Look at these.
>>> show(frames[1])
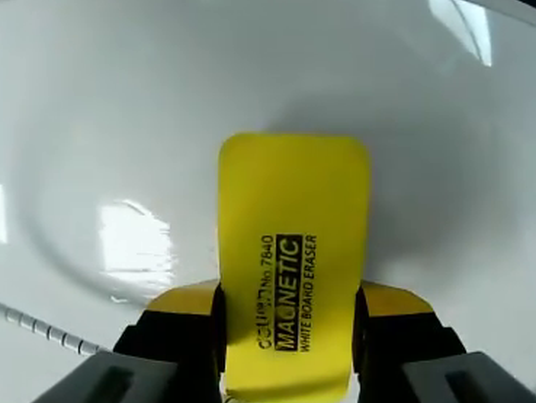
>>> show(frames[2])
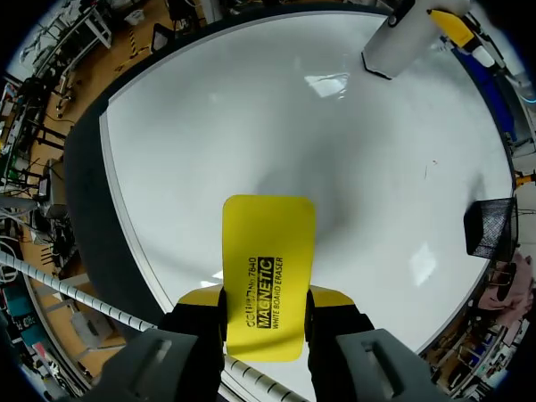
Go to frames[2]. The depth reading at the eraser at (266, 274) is 93 millimeters.
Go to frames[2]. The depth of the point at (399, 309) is 157 millimeters.
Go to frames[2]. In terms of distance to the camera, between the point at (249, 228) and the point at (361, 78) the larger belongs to the point at (361, 78).
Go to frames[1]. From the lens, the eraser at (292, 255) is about 93 millimeters away.
